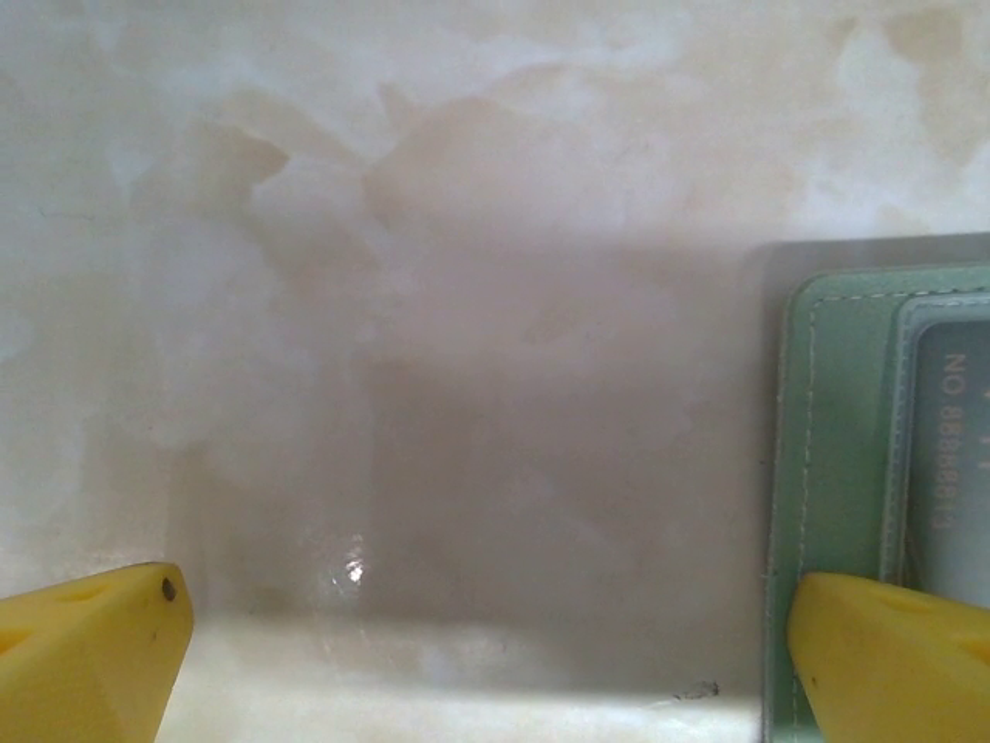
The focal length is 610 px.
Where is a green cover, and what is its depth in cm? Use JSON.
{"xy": [854, 328], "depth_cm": 8.4}
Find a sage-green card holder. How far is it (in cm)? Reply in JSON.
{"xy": [882, 472], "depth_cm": 8.5}
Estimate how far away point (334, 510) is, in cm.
9.7
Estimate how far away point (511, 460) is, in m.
0.10
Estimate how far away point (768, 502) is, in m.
0.09
